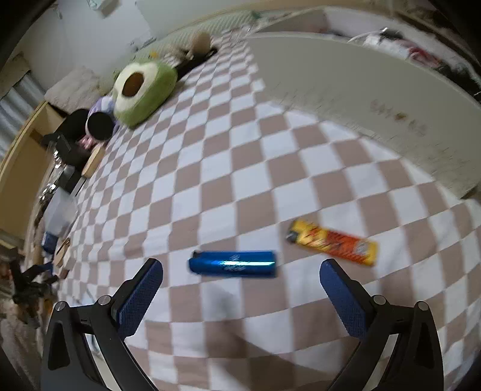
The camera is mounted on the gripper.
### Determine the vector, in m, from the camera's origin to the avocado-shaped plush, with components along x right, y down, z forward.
(-0.203, -0.238, 0.285)

